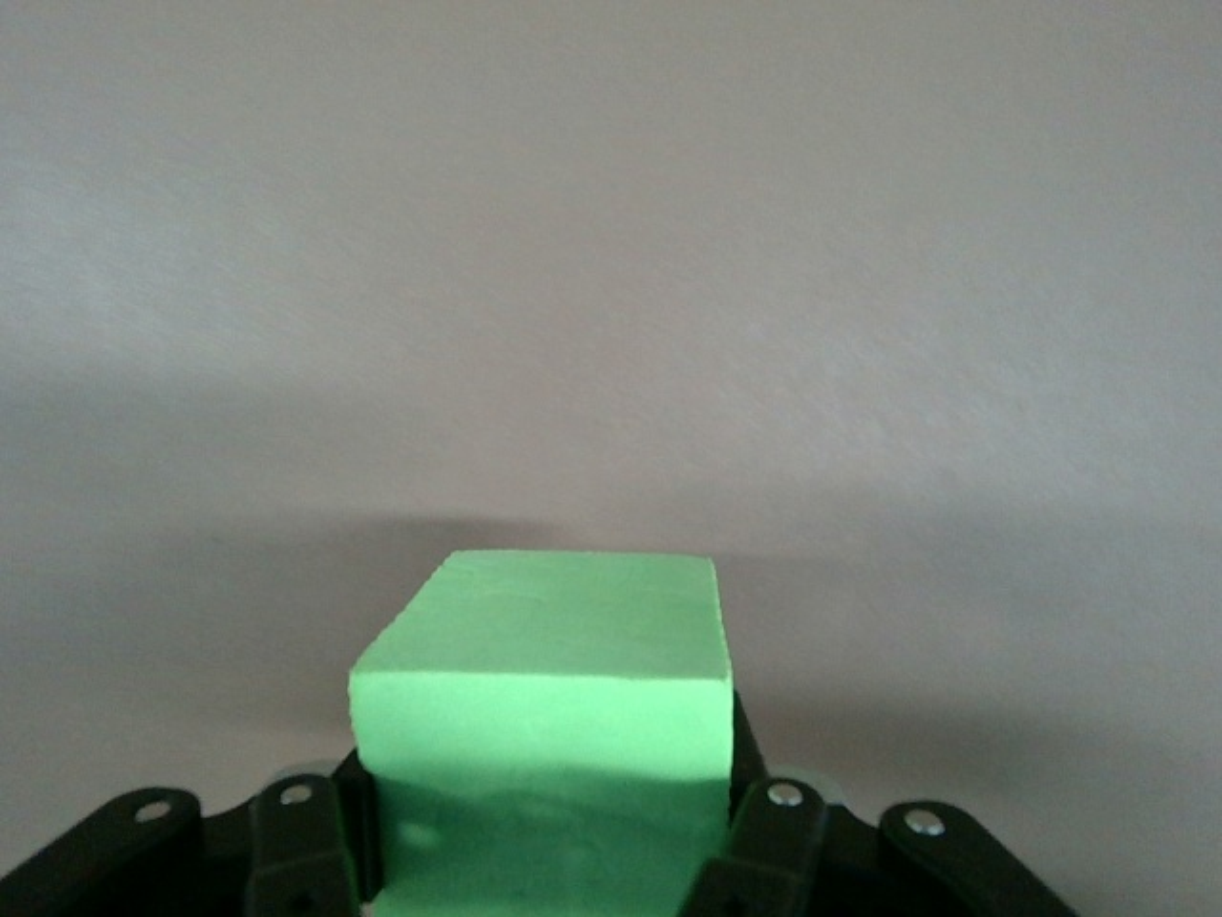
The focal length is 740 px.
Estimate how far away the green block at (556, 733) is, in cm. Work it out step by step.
Actual span ≈ 6.0 cm
Edges: (356, 733), (732, 733)
Span in the image = 732 − 356 = 376 px
Distance = focal length × actual span / span in the image = 740 × 6.0 / 376 = 11.8 cm
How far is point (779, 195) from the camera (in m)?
0.240
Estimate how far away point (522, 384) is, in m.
0.237
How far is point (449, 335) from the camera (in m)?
0.233
